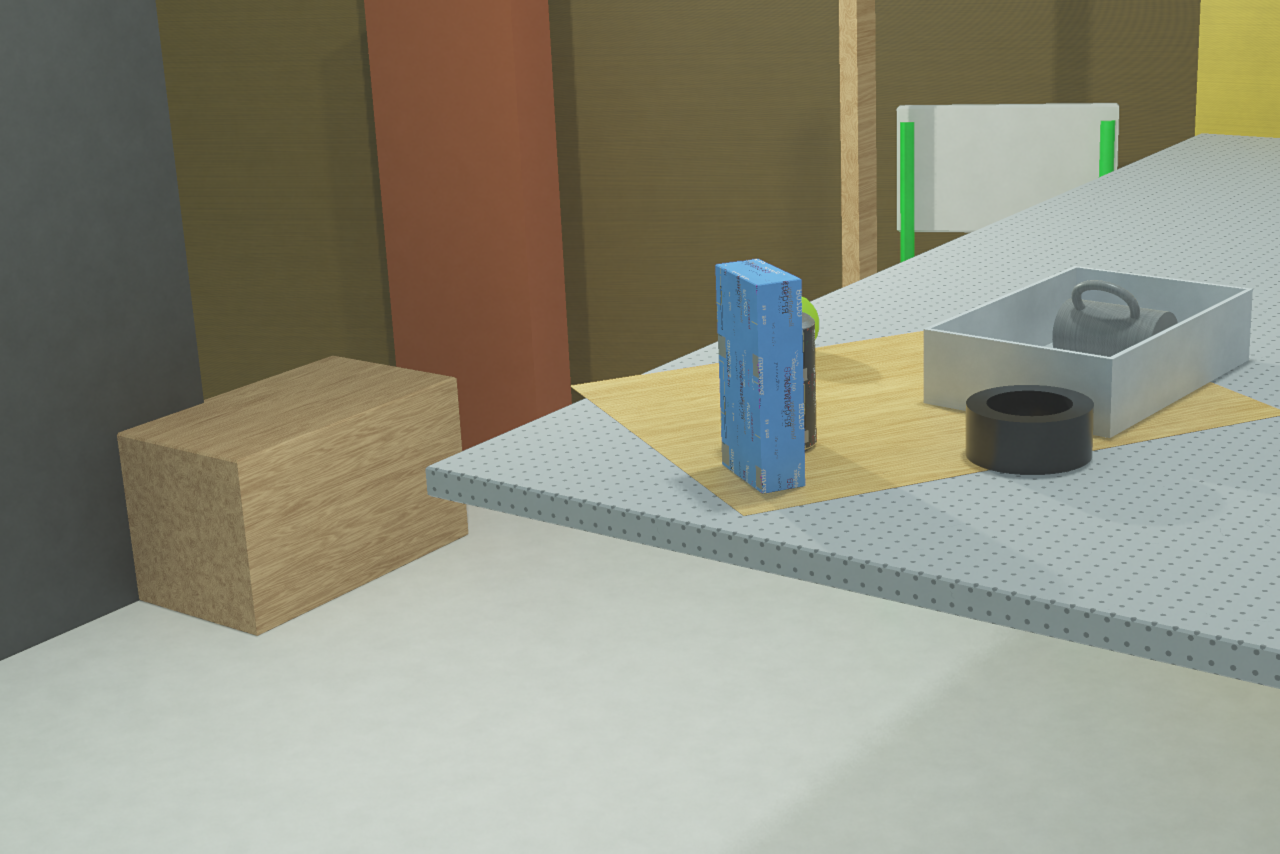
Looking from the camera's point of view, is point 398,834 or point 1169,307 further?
point 398,834

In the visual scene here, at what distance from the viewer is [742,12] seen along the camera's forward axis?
14.180 feet

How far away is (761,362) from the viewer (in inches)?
63.77

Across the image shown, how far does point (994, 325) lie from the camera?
195.2cm

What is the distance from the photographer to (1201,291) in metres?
1.98

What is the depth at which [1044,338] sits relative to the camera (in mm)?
2038

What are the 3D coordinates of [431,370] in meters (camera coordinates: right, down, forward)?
(-0.470, -0.127, 4.336)

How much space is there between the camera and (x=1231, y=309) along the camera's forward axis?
191.4cm

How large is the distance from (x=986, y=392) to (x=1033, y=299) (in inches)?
11.66

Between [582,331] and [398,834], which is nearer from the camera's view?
[398,834]

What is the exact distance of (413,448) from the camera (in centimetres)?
382.5

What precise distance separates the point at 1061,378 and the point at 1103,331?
17.0 cm

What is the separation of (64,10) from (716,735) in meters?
1.71

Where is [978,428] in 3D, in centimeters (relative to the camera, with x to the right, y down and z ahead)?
(29.7, 0.1, 168.9)

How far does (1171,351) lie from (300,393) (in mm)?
2332

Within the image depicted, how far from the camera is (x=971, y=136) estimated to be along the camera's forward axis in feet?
12.21

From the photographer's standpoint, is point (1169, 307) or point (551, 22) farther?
point (551, 22)

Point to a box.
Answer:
[761, 374]
